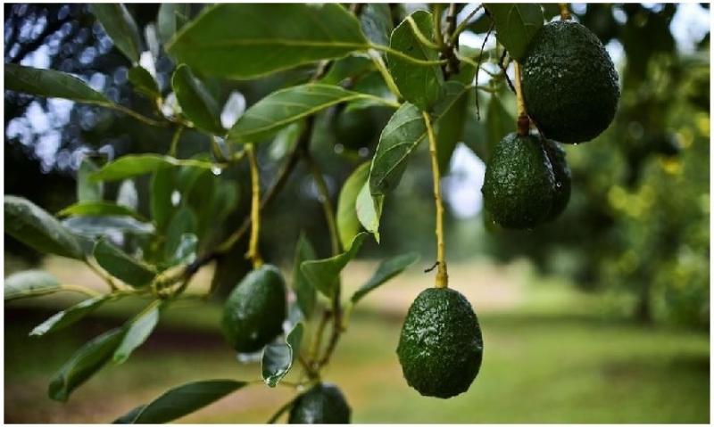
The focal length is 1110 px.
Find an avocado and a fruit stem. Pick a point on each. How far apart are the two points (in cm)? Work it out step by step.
Avocado: pixel (568, 83), depth ~ 85.0 cm
Fruit stem: pixel (440, 207), depth ~ 89.3 cm
Offset in the image plane ~ 13.4 cm
Depth offset = 89.3 - 85.0 = 4.3 cm
Total distance = sqrt(offset in the image plane**2 + depth offset**2) = sqrt(13.4**2 + 4.3**2) = 14.1 cm
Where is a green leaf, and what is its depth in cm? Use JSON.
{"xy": [287, 110], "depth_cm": 96.0}
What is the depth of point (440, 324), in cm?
90.5
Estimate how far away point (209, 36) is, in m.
0.74
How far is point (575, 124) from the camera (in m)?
0.86
